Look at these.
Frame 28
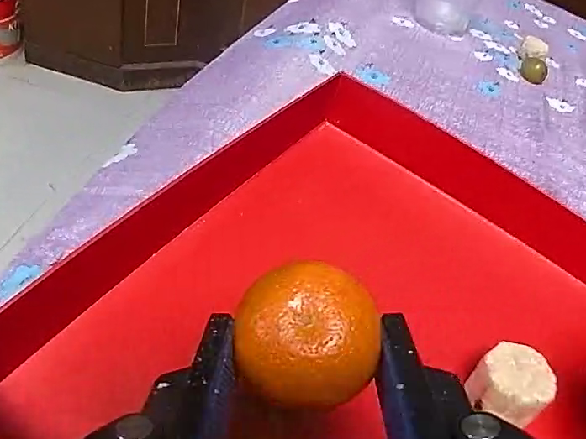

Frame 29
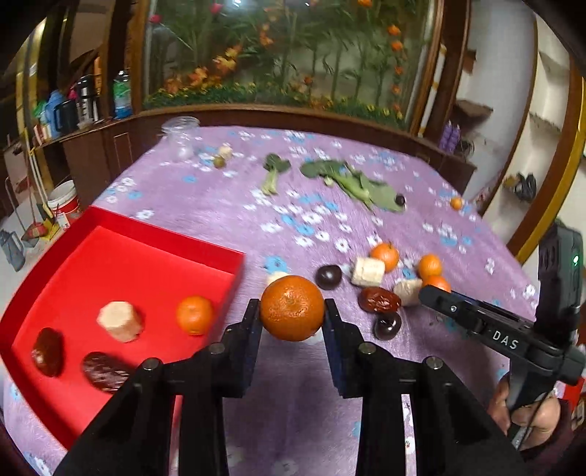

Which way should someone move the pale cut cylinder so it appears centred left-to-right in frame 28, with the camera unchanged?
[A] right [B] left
B
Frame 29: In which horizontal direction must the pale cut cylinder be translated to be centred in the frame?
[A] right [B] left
A
